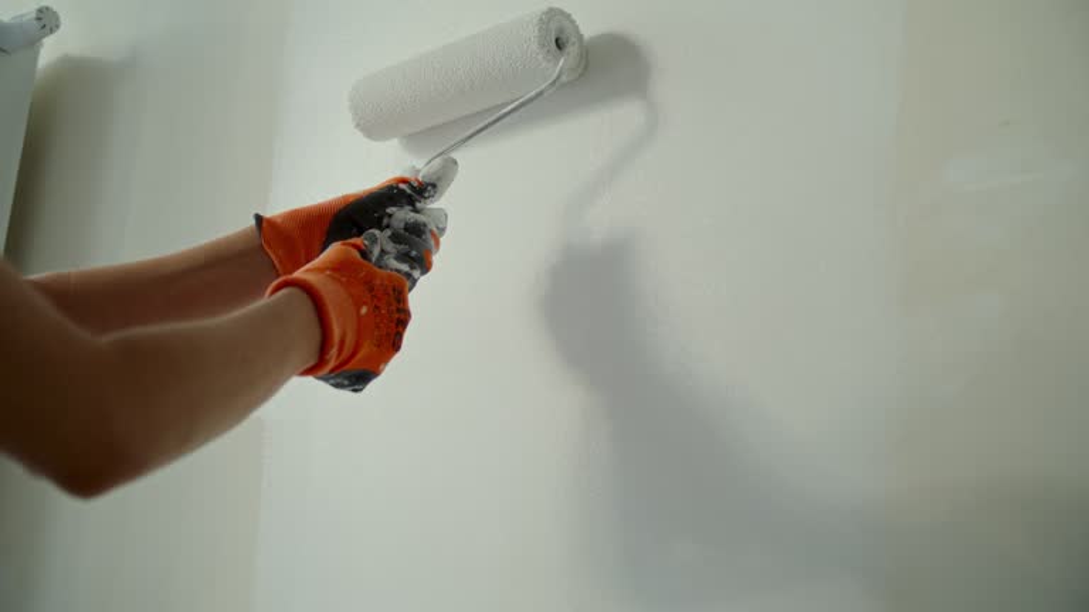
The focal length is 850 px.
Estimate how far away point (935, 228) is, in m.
0.65
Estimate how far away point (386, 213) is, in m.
0.74
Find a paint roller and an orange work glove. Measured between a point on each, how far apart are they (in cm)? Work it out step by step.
Paint roller: pixel (471, 80), depth: about 79.5 cm
Orange work glove: pixel (352, 216), depth: about 74.0 cm
Difference across the image: about 16.6 cm
Depth difference = 79.5 - 74.0 = 5.5 cm
Distance = sqrt(difference across the image^2 + depth difference^2) = sqrt(16.6^2 + 5.5^2) = 17.5 cm
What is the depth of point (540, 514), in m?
0.77
